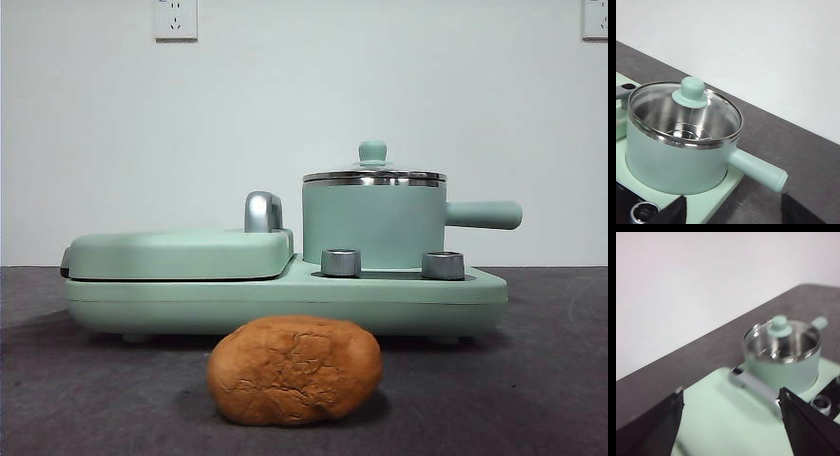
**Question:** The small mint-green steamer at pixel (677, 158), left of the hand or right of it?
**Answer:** Left

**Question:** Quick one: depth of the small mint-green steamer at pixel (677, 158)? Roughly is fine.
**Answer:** Roughly 33 cm

